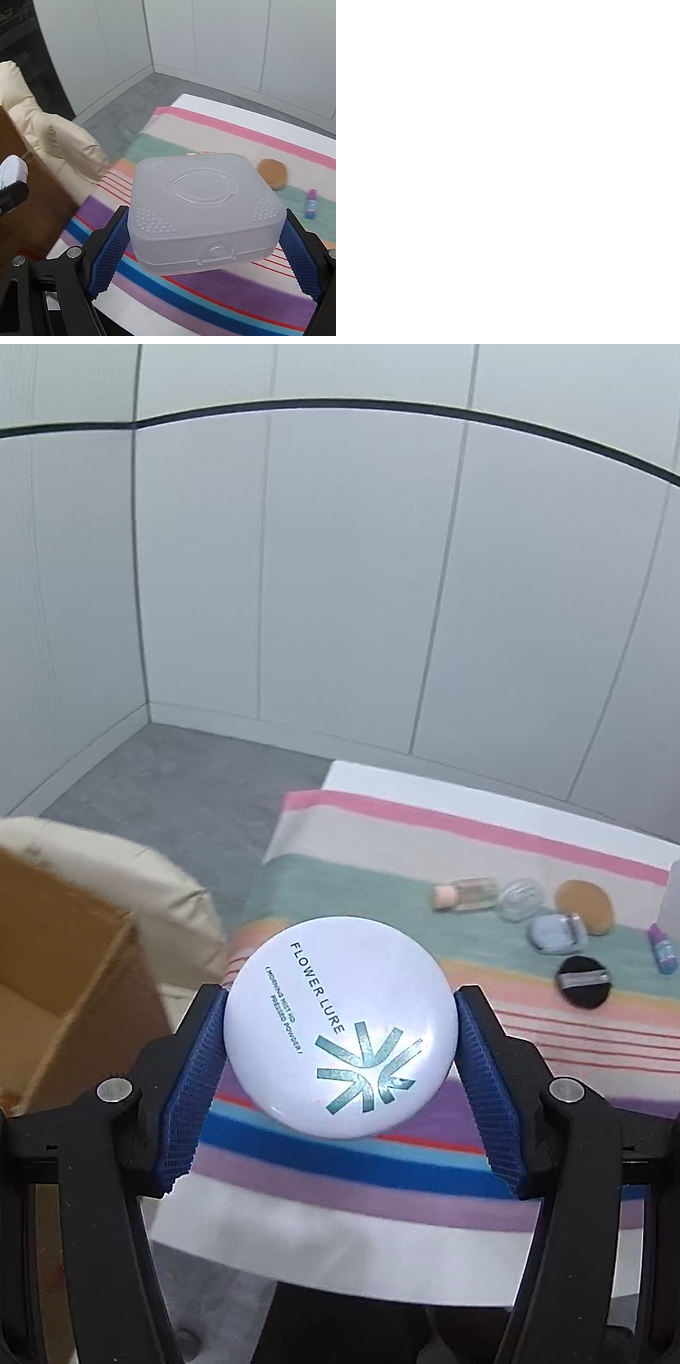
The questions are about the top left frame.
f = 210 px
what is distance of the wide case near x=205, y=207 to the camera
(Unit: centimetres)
10.3 cm

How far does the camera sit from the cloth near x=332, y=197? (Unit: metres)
0.317 m

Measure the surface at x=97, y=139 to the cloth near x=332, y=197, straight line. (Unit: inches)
47.4 in

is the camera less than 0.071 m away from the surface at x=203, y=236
no

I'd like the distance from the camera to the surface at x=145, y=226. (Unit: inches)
3.8 in

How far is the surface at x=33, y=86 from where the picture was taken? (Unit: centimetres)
94.6 cm

